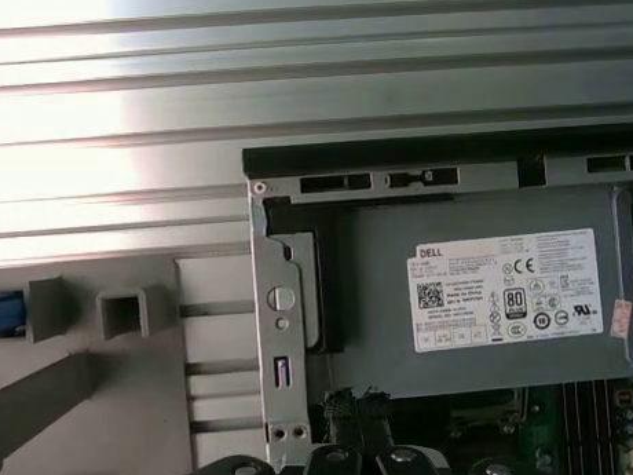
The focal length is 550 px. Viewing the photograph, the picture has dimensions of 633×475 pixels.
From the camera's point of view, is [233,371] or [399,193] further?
[233,371]

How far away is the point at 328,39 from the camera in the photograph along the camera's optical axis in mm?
374

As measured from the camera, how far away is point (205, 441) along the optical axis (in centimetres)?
37.2

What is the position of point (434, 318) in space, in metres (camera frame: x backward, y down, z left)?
(-0.217, 0.032, -0.047)

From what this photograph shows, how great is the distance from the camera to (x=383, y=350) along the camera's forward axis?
216 millimetres

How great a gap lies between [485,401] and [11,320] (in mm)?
292

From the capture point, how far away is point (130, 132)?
0.371 m

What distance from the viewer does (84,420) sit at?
0.364m

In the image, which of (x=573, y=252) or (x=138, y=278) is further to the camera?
(x=138, y=278)

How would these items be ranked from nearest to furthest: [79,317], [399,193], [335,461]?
[335,461] → [399,193] → [79,317]

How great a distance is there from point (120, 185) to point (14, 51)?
118mm

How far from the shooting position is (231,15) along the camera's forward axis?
1.221 feet

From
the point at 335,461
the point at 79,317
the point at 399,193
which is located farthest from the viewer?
the point at 79,317

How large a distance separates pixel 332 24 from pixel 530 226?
0.739 feet

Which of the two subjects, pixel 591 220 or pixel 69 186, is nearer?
pixel 591 220

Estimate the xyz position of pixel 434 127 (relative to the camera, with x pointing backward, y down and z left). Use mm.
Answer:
(-375, -76, -82)

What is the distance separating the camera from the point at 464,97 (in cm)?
37.6

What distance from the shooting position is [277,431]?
0.659ft

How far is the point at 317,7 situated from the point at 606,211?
0.245 m

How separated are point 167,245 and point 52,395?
115 millimetres

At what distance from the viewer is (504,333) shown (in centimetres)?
21.8

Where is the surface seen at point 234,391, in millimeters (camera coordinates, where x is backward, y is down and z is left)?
(-372, 104, 56)

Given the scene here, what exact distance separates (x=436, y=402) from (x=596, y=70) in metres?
0.255
